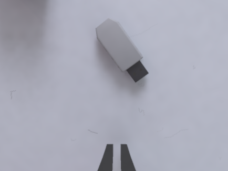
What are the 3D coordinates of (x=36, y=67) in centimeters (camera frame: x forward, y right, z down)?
(13.5, -6.0, -1.5)

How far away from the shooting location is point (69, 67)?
0.134 metres

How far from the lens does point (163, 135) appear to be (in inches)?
5.55

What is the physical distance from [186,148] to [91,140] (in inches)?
3.10

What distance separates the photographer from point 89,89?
13.6 centimetres

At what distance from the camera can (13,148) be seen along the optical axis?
0.150m

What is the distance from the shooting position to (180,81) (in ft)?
0.432

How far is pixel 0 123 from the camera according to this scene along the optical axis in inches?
5.74

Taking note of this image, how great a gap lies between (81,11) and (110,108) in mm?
76

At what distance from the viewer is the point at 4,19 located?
0.422 ft

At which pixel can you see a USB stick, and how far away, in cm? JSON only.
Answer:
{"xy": [121, 48], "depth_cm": 12.0}

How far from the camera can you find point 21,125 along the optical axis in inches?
5.72

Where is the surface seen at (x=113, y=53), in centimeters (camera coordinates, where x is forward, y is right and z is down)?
(12.1, -0.1, -2.2)

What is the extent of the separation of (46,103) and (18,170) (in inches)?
2.70

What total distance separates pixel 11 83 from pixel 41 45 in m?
0.040
